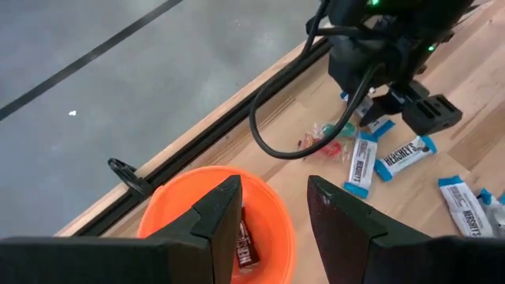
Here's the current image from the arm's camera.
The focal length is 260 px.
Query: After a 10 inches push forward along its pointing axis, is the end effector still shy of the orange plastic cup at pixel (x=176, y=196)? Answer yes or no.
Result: no
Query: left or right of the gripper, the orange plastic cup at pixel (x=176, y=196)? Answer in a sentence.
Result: From the hand's current position, the orange plastic cup at pixel (x=176, y=196) is to the left.
